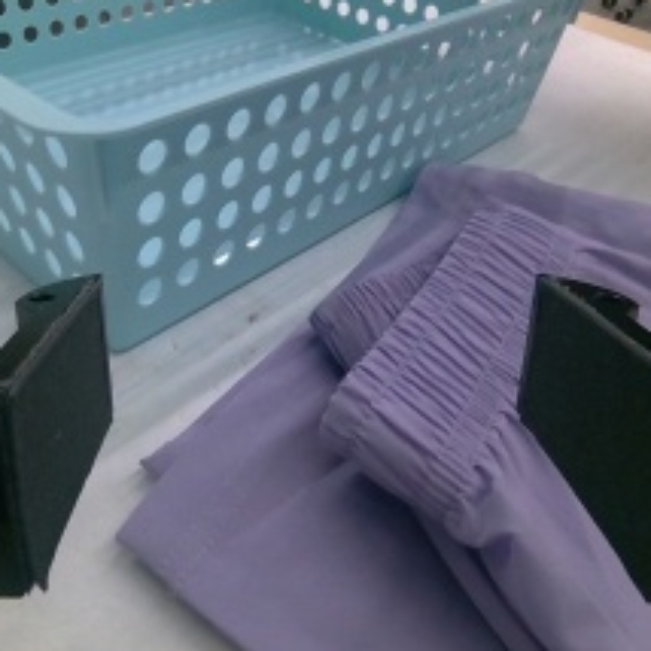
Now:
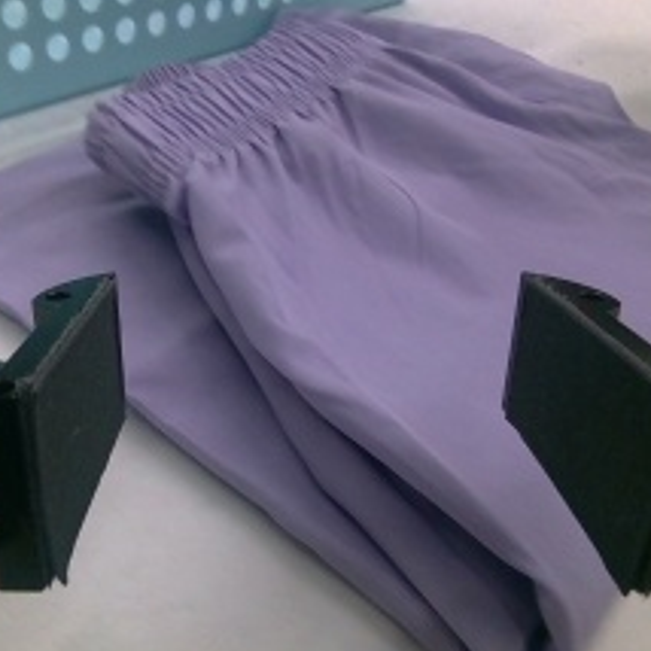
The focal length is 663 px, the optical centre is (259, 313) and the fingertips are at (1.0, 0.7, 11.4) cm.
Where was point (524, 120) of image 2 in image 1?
out of view
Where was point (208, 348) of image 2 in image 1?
out of view
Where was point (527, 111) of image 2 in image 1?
out of view
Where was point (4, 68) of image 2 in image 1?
[171, 287]
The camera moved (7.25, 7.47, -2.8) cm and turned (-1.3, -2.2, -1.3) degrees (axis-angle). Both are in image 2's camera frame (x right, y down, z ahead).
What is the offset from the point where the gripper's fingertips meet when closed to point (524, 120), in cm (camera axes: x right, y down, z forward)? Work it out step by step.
In image 1: out of view, so can't triangulate
Estimated depth ~ 23.9 cm
Right of the camera = (x - centre x) * depth / focal length = (524 - 259) * 23.9 / 663 = 9.6 cm
Down from the camera = (y - centre y) * depth / focal length = (120 - 313) * 23.9 / 663 = -7.0 cm
Offset = (right, down, depth) - fingertips = (9.6, -7.0, 23.9) - (1.0, 0.7, 11.4) = (8.6, -7.7, 12.5) cm
Between the fingers? no
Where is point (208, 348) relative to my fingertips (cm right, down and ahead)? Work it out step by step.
In image 1: out of view, so can't triangulate
Estimated depth ~ 16.6 cm
Right of the camera = (x - centre x) * depth / focal length = (208 - 259) * 16.6 / 663 = -1.3 cm
Down from the camera = (y - centre y) * depth / focal length = (348 - 313) * 16.6 / 663 = 0.9 cm
Offset = (right, down, depth) - fingertips = (-1.3, 0.9, 16.6) - (1.0, 0.7, 11.4) = (-2.3, 0.2, 5.2) cm
Between the fingers? no
